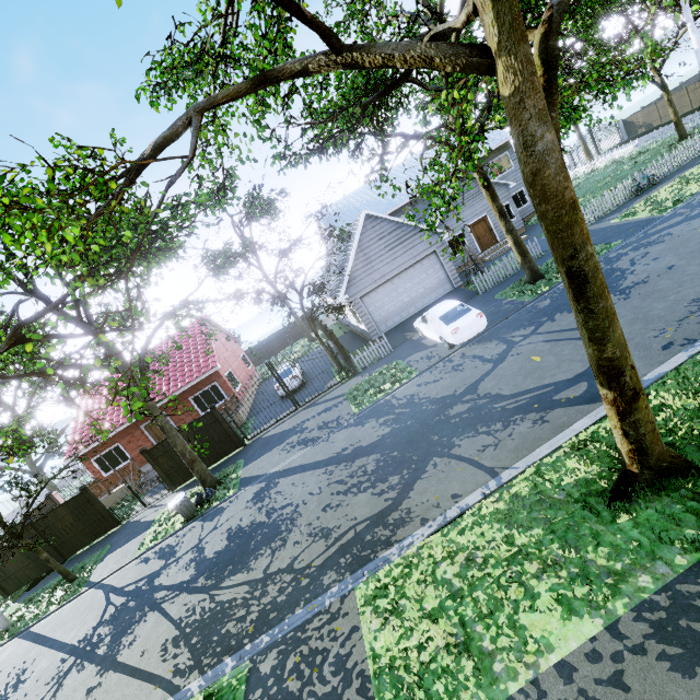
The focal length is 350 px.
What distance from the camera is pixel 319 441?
1341cm

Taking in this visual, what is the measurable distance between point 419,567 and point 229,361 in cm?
2192

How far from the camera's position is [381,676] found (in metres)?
4.95

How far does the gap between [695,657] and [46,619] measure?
18468 mm

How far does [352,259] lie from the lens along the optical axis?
18.3 m

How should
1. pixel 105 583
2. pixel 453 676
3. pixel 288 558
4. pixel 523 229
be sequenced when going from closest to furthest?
pixel 453 676, pixel 288 558, pixel 105 583, pixel 523 229

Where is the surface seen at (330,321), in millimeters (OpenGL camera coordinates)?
(-2111, 3196, -38594)

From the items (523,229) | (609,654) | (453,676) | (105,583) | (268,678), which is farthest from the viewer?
(523,229)

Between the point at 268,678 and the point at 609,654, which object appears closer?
the point at 609,654

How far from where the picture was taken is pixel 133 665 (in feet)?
26.4

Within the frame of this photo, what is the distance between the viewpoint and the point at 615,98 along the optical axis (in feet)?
23.6

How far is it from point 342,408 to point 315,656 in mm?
9438

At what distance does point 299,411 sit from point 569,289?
14.5m

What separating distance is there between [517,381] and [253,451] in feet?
38.6

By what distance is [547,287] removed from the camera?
14219 millimetres

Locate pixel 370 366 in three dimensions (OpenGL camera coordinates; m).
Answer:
(1.02, -0.85, -17.64)

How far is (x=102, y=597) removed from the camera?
11812 mm

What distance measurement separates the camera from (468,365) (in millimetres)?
12117

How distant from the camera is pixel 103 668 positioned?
28.0ft

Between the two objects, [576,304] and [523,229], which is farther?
[523,229]

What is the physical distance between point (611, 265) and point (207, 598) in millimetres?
16749

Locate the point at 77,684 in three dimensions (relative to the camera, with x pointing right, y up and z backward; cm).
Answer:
(-667, -817, -855)

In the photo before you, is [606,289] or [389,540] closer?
[606,289]
